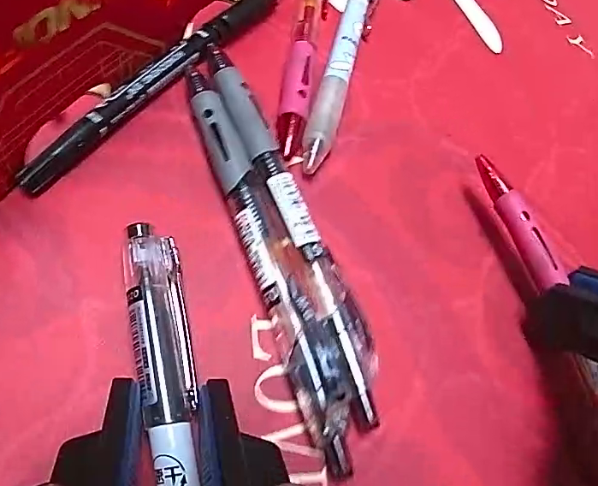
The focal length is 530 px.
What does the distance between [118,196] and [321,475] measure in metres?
0.101

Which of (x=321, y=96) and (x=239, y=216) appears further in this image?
(x=321, y=96)

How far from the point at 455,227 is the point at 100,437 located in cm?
13.5

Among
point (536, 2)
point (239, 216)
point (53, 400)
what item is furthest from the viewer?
point (536, 2)

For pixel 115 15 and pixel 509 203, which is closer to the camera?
pixel 115 15

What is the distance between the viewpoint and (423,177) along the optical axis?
0.186 meters

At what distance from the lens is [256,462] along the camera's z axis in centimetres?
8.8

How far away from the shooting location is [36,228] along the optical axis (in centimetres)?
14.2

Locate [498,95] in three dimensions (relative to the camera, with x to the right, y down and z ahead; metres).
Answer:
(0.093, -0.066, 0.222)

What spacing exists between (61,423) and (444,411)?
0.354 feet

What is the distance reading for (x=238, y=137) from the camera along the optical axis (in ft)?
0.536

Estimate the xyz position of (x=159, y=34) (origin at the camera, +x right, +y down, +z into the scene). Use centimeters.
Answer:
(-4.5, -7.3, 16.8)

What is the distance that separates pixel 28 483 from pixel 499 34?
0.281m

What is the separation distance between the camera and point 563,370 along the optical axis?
163 millimetres

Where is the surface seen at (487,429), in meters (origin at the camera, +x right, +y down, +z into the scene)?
(0.060, 0.054, 0.147)

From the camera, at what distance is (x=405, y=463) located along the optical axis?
13.6 centimetres

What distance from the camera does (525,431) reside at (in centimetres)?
15.0

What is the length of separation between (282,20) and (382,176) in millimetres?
84

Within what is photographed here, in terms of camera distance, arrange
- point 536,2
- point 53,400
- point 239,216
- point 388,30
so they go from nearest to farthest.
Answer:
point 53,400, point 239,216, point 388,30, point 536,2

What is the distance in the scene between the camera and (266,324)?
5.74 inches

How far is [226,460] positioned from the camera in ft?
0.286

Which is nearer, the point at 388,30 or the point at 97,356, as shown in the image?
the point at 97,356

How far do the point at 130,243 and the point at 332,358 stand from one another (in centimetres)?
6.1
